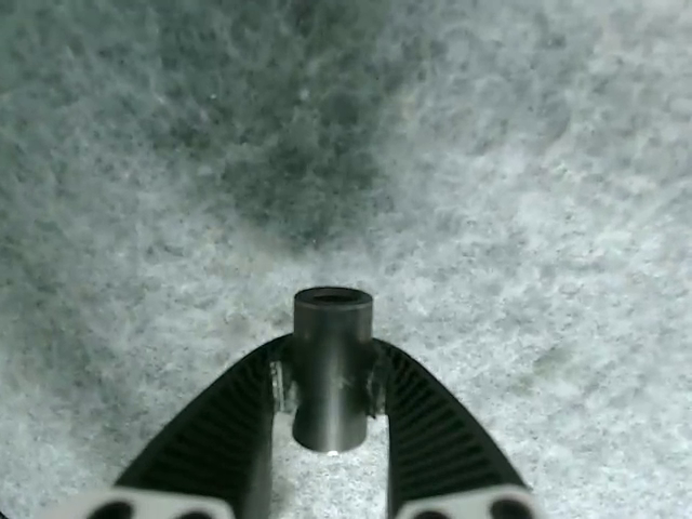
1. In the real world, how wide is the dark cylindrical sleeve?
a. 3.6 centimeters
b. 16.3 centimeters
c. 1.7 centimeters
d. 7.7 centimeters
c
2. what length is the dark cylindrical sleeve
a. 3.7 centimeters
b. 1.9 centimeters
a
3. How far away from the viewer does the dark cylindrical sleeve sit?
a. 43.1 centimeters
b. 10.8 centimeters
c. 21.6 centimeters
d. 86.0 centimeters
b
